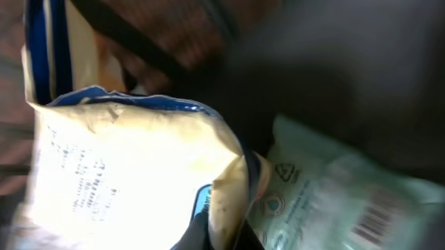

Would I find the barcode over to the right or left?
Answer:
right
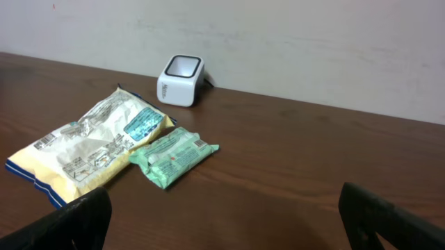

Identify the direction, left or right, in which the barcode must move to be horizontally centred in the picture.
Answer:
right
